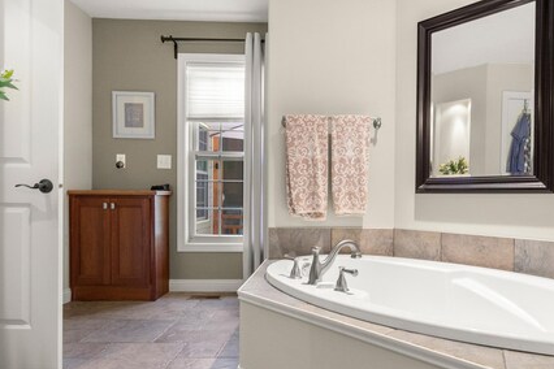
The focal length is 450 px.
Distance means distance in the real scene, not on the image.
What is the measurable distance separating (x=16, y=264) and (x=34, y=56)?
1017 millimetres

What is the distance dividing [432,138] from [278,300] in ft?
4.59

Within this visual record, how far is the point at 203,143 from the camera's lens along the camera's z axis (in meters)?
4.34

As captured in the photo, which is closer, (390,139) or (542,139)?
(542,139)

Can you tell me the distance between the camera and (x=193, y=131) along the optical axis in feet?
14.0

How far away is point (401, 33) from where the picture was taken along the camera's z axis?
2.79m

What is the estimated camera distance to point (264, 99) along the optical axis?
373 cm

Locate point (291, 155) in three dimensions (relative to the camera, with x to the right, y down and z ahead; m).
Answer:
(0.10, -0.18, 2.76)

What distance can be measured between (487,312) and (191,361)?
1548mm

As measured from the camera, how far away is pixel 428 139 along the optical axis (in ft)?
8.46

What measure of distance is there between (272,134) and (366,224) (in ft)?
2.71

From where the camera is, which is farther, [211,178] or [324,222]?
[211,178]

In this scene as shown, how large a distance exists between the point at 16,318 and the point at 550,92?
2.83 metres

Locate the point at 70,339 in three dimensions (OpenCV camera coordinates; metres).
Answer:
(-1.25, 0.96, 2.86)

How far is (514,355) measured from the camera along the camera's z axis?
3.56ft

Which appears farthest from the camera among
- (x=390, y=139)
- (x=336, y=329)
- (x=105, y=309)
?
(x=105, y=309)

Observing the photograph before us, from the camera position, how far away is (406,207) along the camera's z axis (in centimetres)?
272

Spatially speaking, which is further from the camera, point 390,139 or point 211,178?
point 211,178

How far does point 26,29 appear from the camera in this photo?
236cm

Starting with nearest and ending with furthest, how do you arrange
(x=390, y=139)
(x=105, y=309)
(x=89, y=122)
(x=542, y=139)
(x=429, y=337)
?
1. (x=429, y=337)
2. (x=542, y=139)
3. (x=390, y=139)
4. (x=105, y=309)
5. (x=89, y=122)

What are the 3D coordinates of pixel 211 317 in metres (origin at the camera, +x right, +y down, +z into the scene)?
(-0.47, 0.97, 3.27)

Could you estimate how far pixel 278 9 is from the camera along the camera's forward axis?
2922mm

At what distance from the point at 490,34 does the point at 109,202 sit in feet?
9.85
